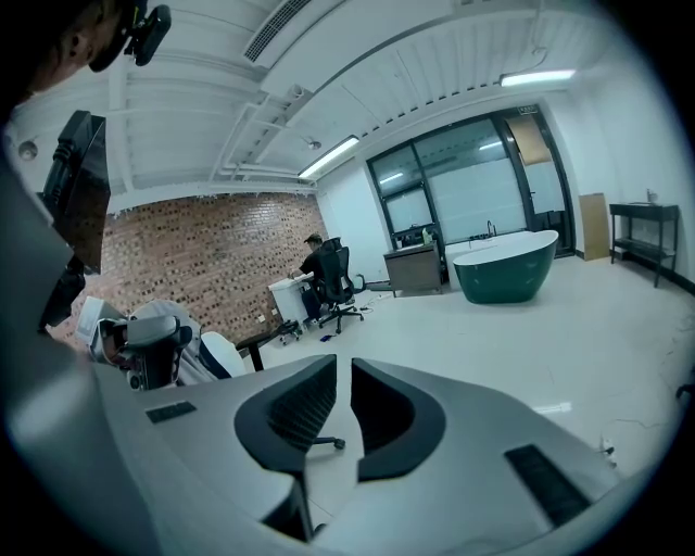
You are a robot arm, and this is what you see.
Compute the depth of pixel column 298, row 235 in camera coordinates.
About 3118 mm
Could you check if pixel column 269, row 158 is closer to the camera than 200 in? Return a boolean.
True
